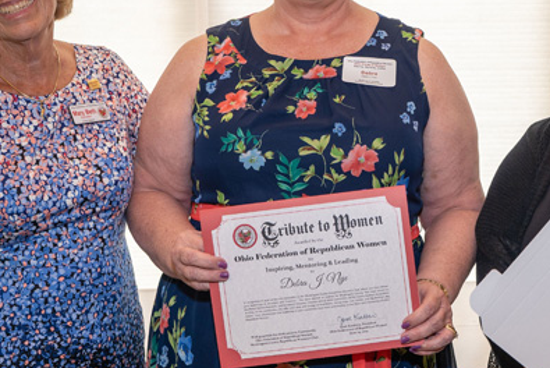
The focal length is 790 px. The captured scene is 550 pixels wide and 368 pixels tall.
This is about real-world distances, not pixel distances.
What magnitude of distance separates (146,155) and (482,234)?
2.36 ft

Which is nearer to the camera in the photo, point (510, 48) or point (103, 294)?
point (103, 294)

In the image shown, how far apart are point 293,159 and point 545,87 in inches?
102

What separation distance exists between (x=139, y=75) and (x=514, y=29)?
1.82m

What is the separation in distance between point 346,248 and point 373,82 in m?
0.37

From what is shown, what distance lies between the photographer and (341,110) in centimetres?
153

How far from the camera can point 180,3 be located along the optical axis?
376 cm

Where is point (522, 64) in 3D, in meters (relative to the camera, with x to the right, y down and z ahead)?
(1.19, -0.57, 3.68)

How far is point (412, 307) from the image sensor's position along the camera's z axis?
55.0 inches

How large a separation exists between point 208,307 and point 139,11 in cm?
245

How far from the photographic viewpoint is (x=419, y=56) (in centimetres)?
160

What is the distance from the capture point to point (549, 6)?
3619 mm

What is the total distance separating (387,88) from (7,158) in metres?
0.75

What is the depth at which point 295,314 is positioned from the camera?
4.63 ft

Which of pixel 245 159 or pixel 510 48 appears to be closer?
pixel 245 159

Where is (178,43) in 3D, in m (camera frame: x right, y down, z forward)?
(-0.46, -0.67, 3.82)

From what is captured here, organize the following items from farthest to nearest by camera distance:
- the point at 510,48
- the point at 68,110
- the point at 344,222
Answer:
the point at 510,48 → the point at 68,110 → the point at 344,222

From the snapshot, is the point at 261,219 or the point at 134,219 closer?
the point at 261,219

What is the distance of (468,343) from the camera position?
7.28 ft

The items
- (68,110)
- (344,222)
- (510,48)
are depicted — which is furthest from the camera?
(510,48)

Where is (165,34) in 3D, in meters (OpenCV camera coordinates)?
(-0.52, -0.71, 3.80)

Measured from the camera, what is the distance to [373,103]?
1.54 meters

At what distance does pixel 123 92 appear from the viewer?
1.73 m
